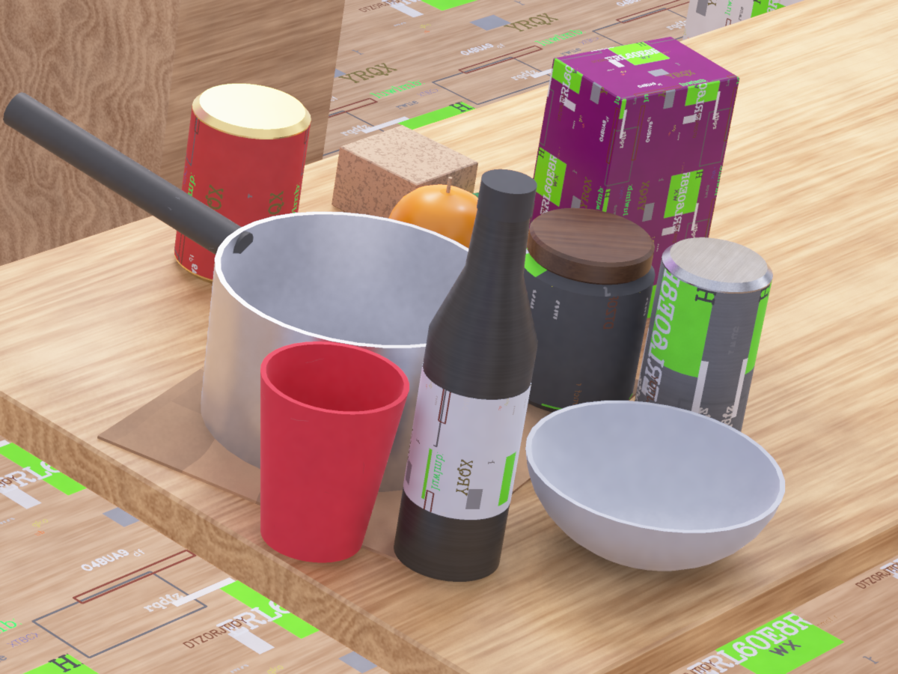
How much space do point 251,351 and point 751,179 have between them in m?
0.597

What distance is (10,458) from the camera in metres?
3.500

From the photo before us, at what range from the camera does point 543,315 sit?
7.461ft

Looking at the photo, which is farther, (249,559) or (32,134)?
(32,134)

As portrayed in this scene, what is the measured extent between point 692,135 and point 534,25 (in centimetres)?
223.3

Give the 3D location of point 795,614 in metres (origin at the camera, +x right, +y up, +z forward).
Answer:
(0.313, -0.250, 3.457)

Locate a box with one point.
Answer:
(637,138)

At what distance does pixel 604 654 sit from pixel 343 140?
7.225ft

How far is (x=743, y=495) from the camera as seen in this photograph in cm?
219.9

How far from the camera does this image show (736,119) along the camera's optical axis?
2743 millimetres

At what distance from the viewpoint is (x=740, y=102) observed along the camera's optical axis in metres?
2.772

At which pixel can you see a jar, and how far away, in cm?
[587,305], 226.2 cm

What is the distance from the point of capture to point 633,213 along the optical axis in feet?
7.820

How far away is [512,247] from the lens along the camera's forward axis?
2.035m

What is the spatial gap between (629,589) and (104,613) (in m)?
1.224

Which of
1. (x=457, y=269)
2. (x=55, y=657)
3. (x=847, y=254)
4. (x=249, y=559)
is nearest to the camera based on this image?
(x=249, y=559)

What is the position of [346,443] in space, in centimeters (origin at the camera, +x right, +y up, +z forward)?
(-5.5, -5.7, 206.3)

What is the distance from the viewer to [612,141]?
2344mm
